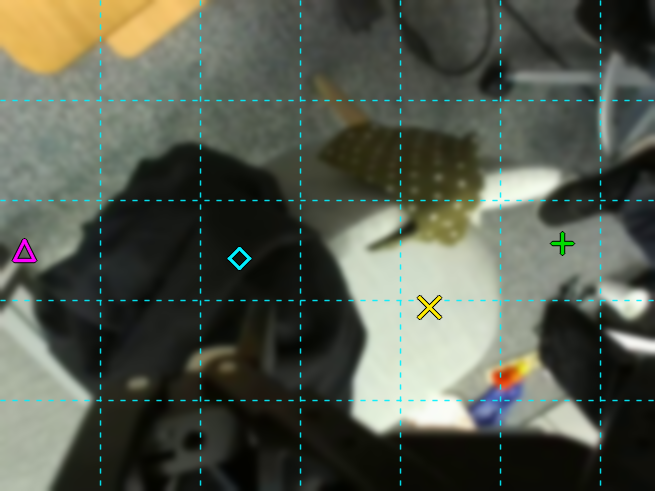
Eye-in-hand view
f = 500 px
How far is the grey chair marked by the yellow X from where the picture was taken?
779 mm
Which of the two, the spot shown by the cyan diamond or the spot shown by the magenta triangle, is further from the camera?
the spot shown by the magenta triangle
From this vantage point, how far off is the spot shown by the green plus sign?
1428 mm
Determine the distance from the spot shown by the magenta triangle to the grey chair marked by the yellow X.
862 mm
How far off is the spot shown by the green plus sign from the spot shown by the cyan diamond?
1362 mm
